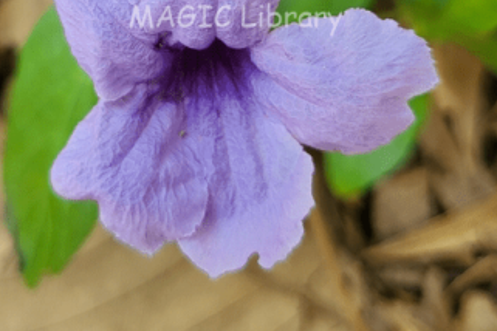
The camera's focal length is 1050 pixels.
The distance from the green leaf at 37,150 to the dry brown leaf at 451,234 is 7.7cm.
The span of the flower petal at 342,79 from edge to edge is 1.6cm.
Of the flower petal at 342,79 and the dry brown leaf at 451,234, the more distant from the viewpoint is the dry brown leaf.
